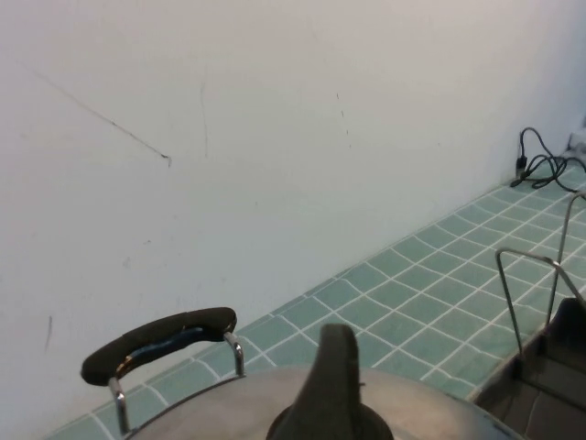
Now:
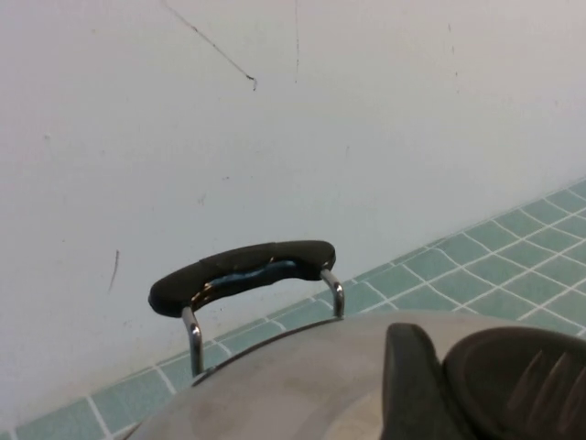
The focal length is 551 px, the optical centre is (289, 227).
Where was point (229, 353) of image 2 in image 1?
[159, 397]
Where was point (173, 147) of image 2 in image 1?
[97, 221]
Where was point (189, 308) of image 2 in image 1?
[114, 378]
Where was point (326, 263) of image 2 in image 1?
[228, 326]
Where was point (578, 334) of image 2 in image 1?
[455, 350]
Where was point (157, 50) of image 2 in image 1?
[78, 144]
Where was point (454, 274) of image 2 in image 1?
[357, 301]
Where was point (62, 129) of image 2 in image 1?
out of view
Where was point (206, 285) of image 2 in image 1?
[127, 357]
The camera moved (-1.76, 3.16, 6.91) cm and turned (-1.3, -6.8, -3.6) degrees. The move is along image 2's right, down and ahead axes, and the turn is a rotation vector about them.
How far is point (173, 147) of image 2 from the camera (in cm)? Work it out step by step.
Same point in image 1: (97, 221)
Lens distortion: small
With the camera's turn undone = (97, 221) rotated by (1.3, 6.8, 3.6) degrees = (169, 199)
Parallax in y = 199 - 147 = 52 px
Pixels from centre = 199 - 227 = -28 px
Depth = (focal length × move down - pixels from centre × move ahead) / parallax = (551 × 3.16 - (-28) × 6.91) / 52 = (1741.16 - (-193.48)) / 52 = 1934.64 / 52 = 37.2 cm
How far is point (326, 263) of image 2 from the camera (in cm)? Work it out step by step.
Same point in image 1: (228, 326)
Lens distortion: small
With the camera's turn undone = (228, 326) rotated by (1.3, 6.8, 3.6) degrees = (288, 311)
Parallax in y = 311 - 263 = 48 px
Pixels from centre = 311 - 227 = 84 px
Depth = (focal length × move down - pixels from centre × move ahead) / parallax = (551 × 3.16 - 84 × 6.91) / 48 = (1741.16 - 580.44) / 48 = 1160.72 / 48 = 24.2 cm
